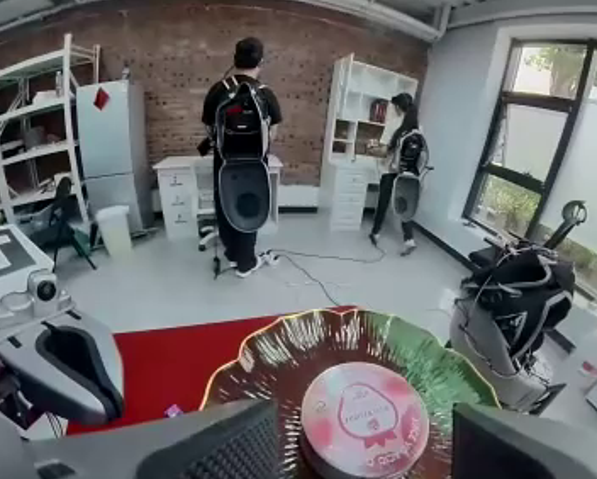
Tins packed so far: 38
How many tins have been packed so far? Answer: 38 tins
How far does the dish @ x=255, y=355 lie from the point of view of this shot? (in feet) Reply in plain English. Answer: It's roughly 0.5 ft from the lens.
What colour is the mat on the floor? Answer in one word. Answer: Red
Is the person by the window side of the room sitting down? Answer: No, they are standing.
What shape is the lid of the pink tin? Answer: Round
